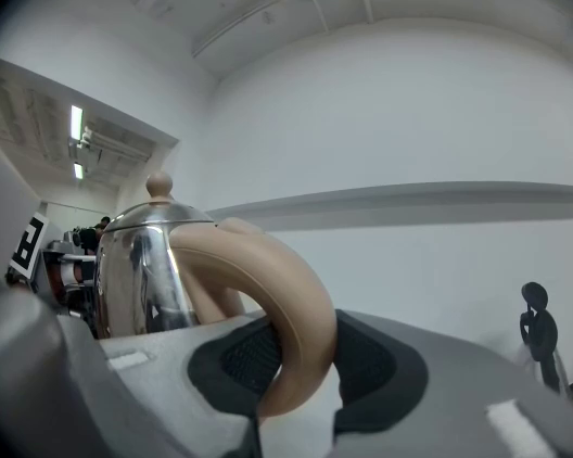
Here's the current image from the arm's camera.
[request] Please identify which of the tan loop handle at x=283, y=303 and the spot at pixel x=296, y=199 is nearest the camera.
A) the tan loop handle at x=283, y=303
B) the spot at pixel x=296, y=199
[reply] A)
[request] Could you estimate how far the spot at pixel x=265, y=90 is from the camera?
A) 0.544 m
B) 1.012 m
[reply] B)
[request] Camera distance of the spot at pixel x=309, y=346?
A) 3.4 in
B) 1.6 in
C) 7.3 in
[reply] A)
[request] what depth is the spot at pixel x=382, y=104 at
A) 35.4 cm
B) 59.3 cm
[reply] B)
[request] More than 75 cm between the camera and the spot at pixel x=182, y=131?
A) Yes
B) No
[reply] A)
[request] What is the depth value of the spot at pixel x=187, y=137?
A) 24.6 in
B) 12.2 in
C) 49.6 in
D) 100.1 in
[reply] C)
